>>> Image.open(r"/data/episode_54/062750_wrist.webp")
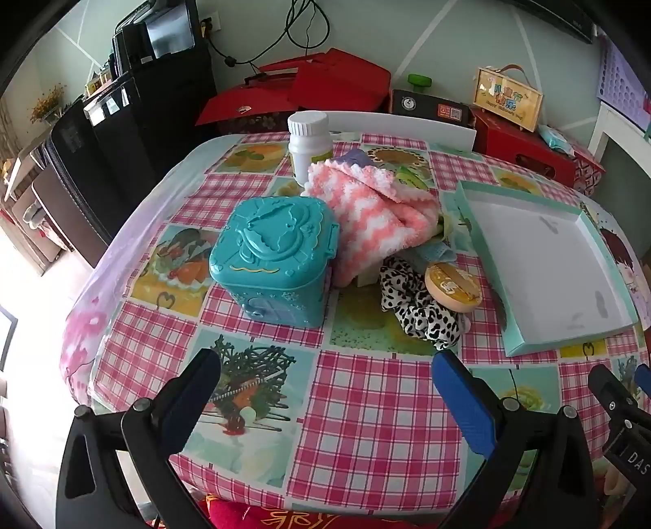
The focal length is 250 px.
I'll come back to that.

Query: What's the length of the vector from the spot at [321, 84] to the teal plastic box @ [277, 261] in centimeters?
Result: I get 48.4 cm.
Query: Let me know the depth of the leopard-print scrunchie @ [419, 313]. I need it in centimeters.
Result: Depth: 16.2 cm.
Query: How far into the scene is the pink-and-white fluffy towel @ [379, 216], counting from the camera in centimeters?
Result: I'd say 16.4 cm.
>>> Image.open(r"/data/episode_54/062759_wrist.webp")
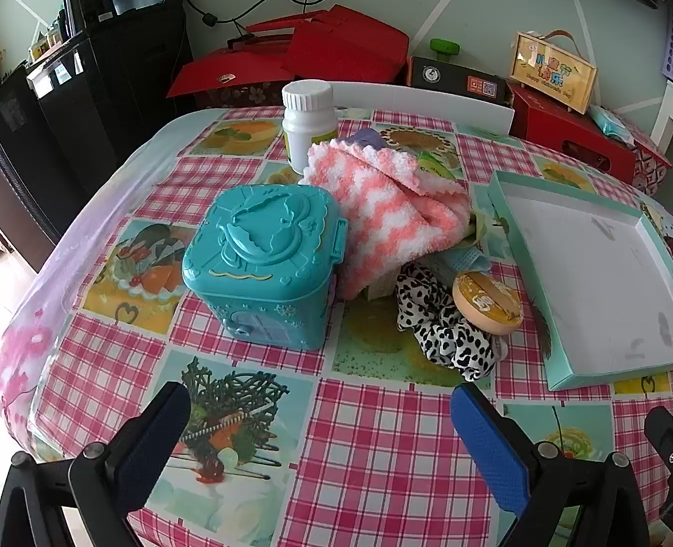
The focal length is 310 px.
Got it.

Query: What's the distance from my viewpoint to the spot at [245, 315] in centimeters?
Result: 16.0 cm or so.
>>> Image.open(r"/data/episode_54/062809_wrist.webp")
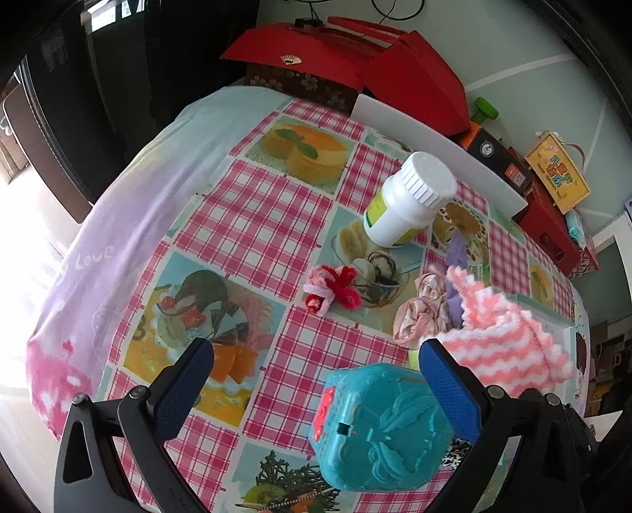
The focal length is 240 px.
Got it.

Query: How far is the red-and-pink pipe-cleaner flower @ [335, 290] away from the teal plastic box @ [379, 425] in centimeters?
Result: Looks like 11.8 cm.
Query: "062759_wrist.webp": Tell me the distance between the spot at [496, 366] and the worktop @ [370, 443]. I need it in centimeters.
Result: Close to 10.5 cm.
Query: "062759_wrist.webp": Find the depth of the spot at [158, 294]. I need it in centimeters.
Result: About 23.1 cm.
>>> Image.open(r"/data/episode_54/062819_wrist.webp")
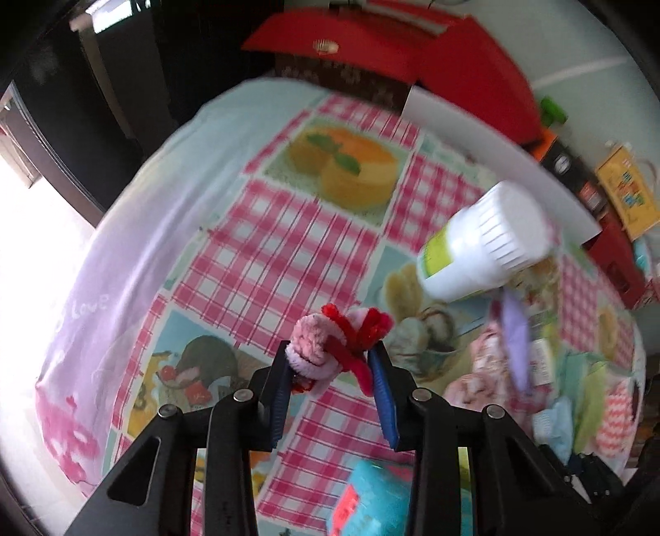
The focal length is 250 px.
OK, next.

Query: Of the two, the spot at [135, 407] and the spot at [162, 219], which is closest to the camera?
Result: The spot at [135, 407], by the look of it.
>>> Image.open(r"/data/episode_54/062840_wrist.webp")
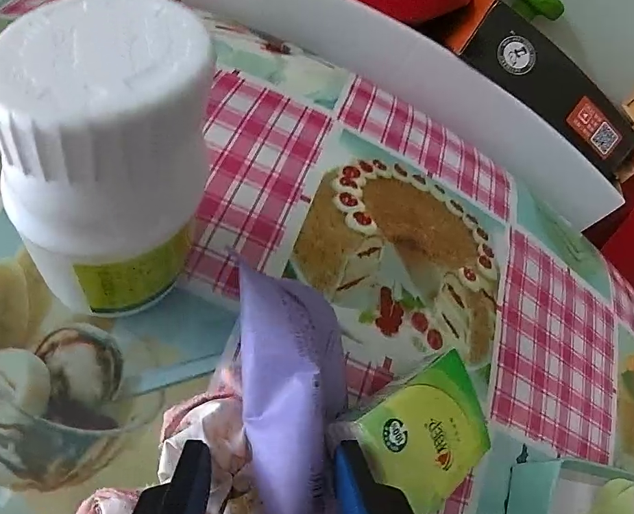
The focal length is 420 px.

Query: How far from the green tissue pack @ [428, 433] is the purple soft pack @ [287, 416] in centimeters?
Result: Estimated: 5.2 cm.
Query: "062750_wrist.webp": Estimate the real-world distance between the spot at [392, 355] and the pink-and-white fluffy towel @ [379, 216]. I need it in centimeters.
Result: Estimated: 11.0 cm.
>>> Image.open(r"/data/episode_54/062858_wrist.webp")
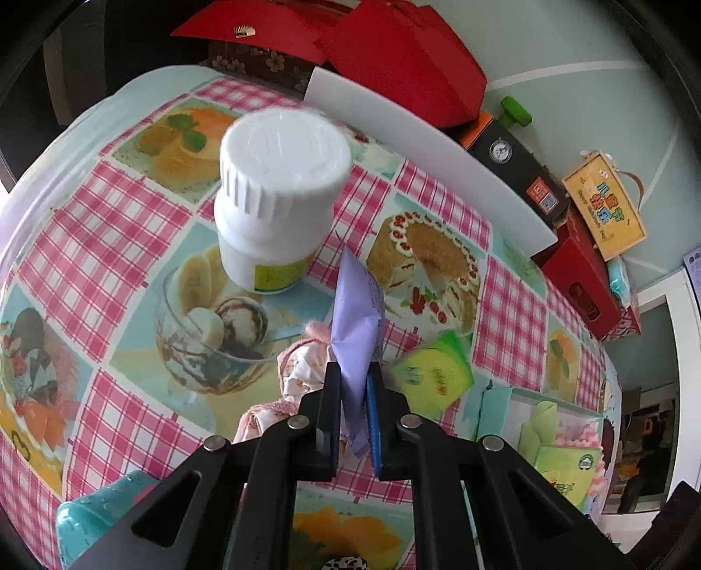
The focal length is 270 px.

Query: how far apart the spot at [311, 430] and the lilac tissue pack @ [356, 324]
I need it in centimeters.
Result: Looks like 5.5 cm.
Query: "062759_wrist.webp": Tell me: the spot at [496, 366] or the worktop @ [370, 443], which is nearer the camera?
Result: The worktop @ [370, 443] is the nearer one.
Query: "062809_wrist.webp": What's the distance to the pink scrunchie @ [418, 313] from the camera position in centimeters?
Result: Roughly 20.6 cm from the viewpoint.
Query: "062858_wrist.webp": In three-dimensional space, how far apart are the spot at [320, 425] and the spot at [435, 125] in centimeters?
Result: Best guess: 33.0 cm.
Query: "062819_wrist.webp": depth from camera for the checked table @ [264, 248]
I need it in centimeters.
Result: It's about 18.6 cm away.
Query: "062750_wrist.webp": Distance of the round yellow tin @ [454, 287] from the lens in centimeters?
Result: Roughly 16.3 cm.
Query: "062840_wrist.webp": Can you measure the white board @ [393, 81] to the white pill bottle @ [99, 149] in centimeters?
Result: Around 27.5 cm, point to point.
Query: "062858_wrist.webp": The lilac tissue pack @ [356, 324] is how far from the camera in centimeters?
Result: 12.0 cm from the camera.
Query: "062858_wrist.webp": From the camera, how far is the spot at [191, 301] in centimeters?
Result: Roughly 14.6 cm.
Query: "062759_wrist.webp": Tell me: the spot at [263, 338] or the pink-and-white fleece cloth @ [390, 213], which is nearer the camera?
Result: The pink-and-white fleece cloth @ [390, 213] is the nearer one.
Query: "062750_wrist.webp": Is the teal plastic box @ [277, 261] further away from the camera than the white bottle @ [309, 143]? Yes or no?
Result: No.
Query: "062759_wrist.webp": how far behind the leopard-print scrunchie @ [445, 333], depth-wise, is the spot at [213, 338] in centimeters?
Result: The spot at [213, 338] sits 5.1 cm further back.
